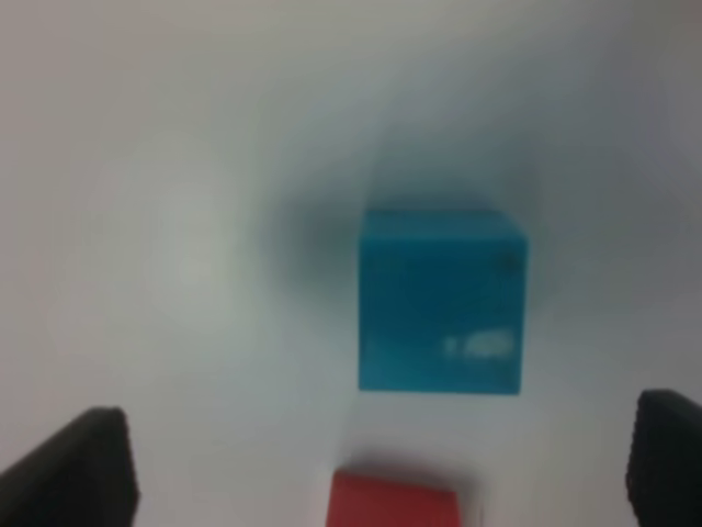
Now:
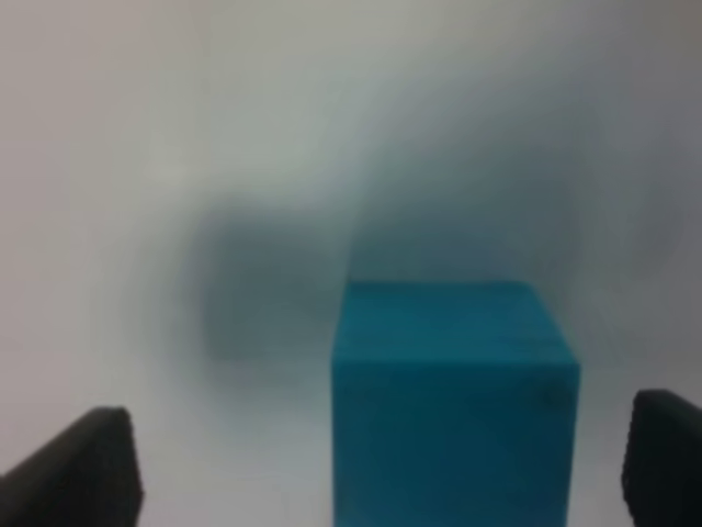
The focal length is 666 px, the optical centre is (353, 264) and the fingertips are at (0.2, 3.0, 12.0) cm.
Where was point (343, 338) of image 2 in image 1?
[368, 231]
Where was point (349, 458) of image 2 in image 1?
[370, 312]
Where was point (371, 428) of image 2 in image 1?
[385, 290]
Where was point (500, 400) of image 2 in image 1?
[474, 269]
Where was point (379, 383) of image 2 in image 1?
[391, 258]
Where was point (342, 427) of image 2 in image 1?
[365, 289]
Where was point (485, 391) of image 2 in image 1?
[463, 262]
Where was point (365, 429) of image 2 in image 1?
[381, 291]
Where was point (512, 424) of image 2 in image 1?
[482, 286]
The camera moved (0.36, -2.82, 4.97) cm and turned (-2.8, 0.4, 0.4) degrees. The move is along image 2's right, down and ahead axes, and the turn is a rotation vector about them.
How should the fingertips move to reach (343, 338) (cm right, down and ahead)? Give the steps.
In image 1: (368, 231)
Lens distortion: small
Corrected for the turn = (368, 231) rotated by (2.8, -0.4, -0.4) degrees = (363, 198)
Disparity in y = 198 - 338 = -140 px
Pixels from centre = 198 - 264 = -66 px
Depth = (focal length · move down - pixels from centre · move ahead) / disparity = (666 · (-2.82) - (-66) · 4.97) / (-140) = (-1878.12 - (-328.02)) / (-140) = -1550.1 / (-140) = 11.1 cm
Right of the camera = (x - centre x) · depth / focal length = (343 - 353) · 11.1 / 666 = -0.2 cm
Down from the camera = (y - centre y) · depth / focal length = (338 - 264) · 11.1 / 666 = 1.2 cm
Offset = (right, down, depth) - fingertips = (-0.2, 1.2, 11.1) - (0.2, 3.0, 12.0) = (-0.4, -1.8, -0.9) cm
Is that point where the fingertips would close? no
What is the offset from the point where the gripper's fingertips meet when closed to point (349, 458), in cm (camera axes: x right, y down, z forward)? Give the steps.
In image 1: (370, 312)
Lens distortion: small
Corrected for the turn = (370, 312) rotated by (2.8, -0.4, -0.4) degrees = (366, 279)
Disparity in y = 279 - 458 = -179 px
Pixels from centre = 279 - 264 = 15 px
Depth = (focal length · move down - pixels from centre · move ahead) / disparity = (666 · (-2.82) - 15 · 4.97) / (-179) = (-1878.12 - 74.55) / (-179) = -1952.67 / (-179) = 10.9 cm
Right of the camera = (x - centre x) · depth / focal length = (349 - 353) · 10.9 / 666 = -0.1 cm
Down from the camera = (y - centre y) · depth / focal length = (458 - 264) · 10.9 / 666 = 3.2 cm
Offset = (right, down, depth) - fingertips = (-0.1, 3.2, 10.9) - (0.2, 3.0, 12.0) = (-0.3, 0.2, -1.1) cm
Is that point where the fingertips would close? yes
